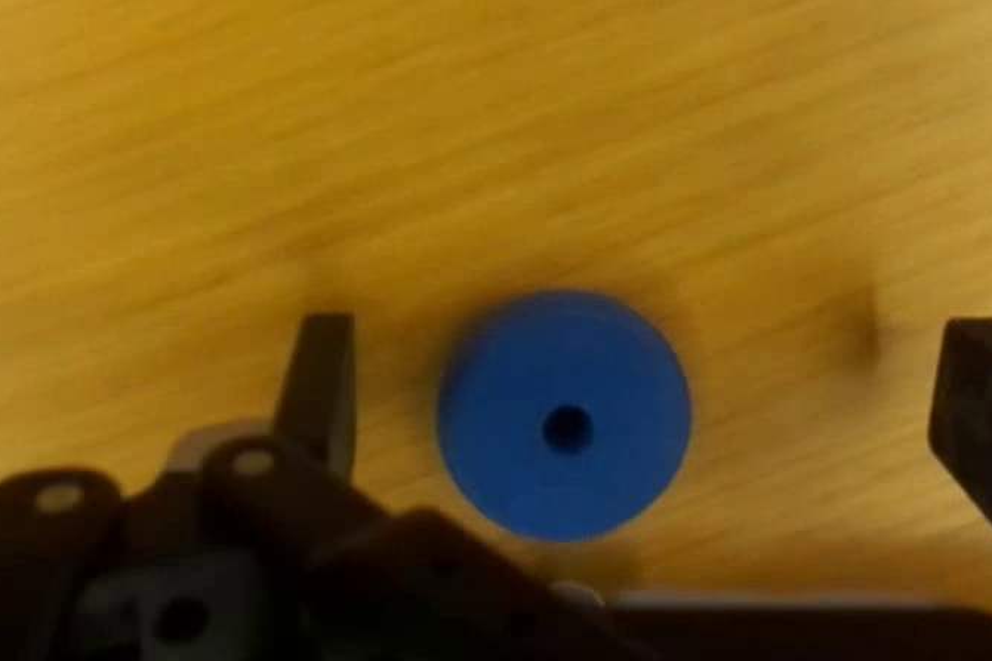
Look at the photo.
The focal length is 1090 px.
Question: How wide must the gripper open to fit around the blue disc? Use mm. Number only.
Answer: 38

Question: Camera-to-blue disc range? Use mm. Number only.
Answer: 161

